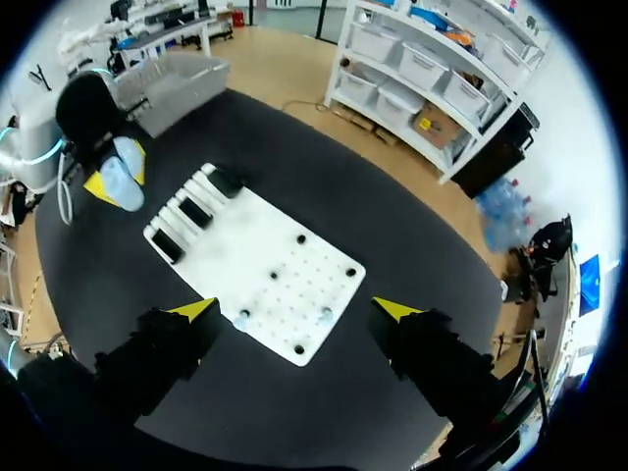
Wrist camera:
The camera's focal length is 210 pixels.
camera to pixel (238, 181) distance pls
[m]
0.264

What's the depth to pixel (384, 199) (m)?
0.325

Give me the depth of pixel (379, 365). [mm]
230

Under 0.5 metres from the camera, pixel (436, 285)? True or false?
true

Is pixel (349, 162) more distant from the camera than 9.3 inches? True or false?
true

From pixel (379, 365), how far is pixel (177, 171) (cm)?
44.1

